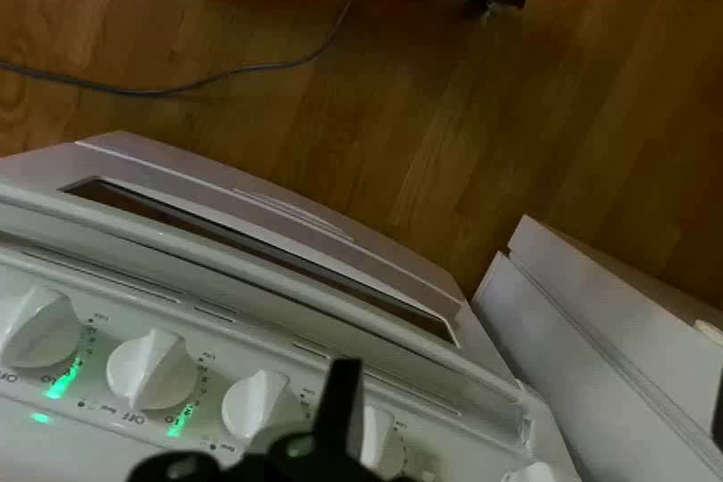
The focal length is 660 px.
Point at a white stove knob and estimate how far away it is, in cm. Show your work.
Position in the image: (27, 325)
Edge pixels: (15, 297), (44, 366)
Size in pixels = √((44 - 15)² + (366 - 297)²) = 75 px
True size ≈ 4.4 cm
Distance = focal length × true size / size in pixels = 660 × 4.4 / 75 = 38.7 cm
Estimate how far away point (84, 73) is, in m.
1.133
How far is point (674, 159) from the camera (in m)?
1.314
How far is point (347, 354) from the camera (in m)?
0.549
